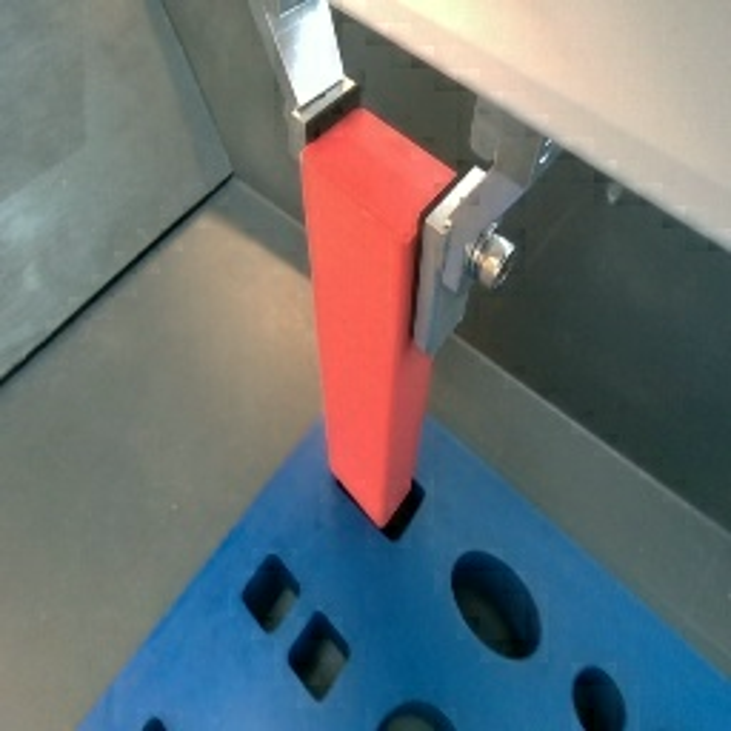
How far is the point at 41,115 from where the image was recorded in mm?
361

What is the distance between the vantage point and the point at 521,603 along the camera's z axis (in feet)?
0.740

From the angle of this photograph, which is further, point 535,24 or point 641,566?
point 641,566

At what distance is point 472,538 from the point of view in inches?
8.90

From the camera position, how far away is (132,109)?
15.68 inches

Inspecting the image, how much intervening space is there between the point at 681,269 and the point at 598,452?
0.342 feet

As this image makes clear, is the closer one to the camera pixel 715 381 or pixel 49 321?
pixel 715 381

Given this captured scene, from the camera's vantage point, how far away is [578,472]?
0.964 feet

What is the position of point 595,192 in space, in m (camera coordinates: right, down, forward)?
(0.135, -0.074, 0.251)

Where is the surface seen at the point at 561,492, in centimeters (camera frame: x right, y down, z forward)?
(13.2, 6.2, 28.8)

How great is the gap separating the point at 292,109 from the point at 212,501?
0.220 metres

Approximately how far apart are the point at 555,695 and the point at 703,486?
15.9 centimetres

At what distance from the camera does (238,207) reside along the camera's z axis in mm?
424

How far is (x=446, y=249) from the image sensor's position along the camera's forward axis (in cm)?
11.0

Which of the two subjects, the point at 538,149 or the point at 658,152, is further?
the point at 538,149

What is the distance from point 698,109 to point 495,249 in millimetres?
47

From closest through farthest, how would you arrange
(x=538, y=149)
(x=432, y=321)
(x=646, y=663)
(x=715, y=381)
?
1. (x=538, y=149)
2. (x=432, y=321)
3. (x=646, y=663)
4. (x=715, y=381)

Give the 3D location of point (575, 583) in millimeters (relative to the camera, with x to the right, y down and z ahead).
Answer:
(106, 80, 214)

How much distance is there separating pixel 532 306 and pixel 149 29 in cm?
38.5

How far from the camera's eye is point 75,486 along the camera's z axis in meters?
0.299

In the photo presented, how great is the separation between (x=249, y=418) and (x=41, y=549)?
0.142m

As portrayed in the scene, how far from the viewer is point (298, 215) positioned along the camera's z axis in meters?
0.408

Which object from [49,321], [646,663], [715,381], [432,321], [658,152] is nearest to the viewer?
[658,152]
